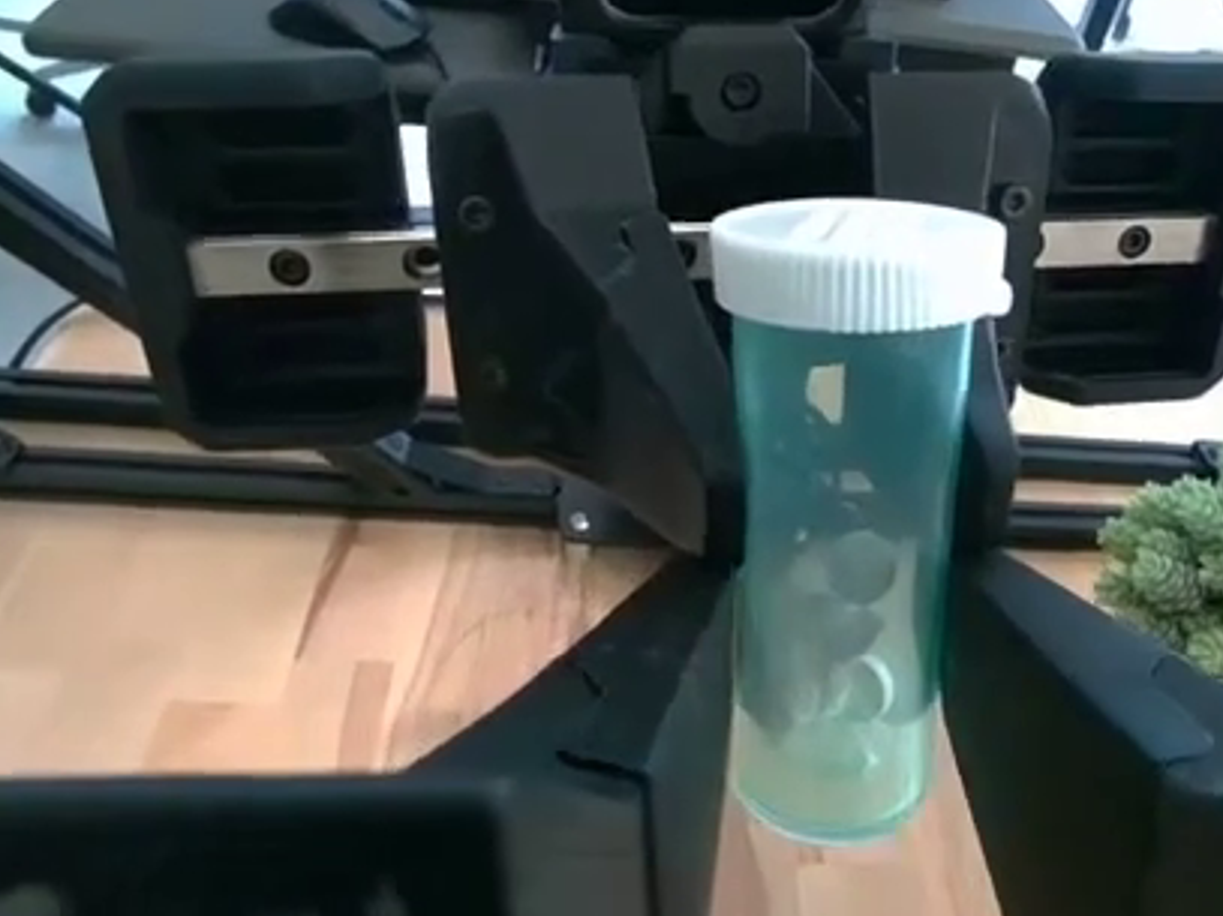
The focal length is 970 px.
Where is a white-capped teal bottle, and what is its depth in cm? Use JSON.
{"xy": [857, 280], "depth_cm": 8.8}
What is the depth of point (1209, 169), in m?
0.16
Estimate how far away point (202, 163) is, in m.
0.14
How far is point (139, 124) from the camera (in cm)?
13.0
